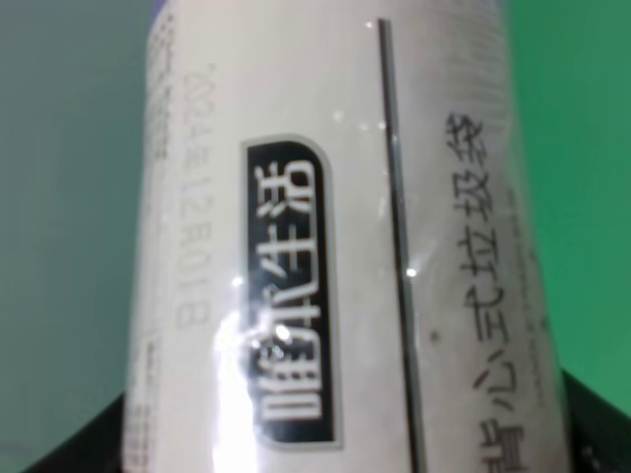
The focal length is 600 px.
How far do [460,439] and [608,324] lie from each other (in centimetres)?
34.1

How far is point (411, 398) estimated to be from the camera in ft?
0.231

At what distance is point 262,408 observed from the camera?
7.1 centimetres

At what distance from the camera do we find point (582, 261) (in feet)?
1.289

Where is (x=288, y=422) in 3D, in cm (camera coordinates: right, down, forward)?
(-0.4, 2.1, 6.9)

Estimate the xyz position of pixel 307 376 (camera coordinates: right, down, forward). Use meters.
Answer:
(-0.002, 0.016, 0.070)

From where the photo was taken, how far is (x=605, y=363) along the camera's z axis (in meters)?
0.359

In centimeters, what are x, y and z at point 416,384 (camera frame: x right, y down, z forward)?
(1.1, 1.7, 7.1)

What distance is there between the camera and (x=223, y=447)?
0.235 feet

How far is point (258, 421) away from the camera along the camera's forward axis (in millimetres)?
71

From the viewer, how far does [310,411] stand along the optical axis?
0.069m

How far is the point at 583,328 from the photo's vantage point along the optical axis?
377mm

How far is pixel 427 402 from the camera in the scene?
0.232ft
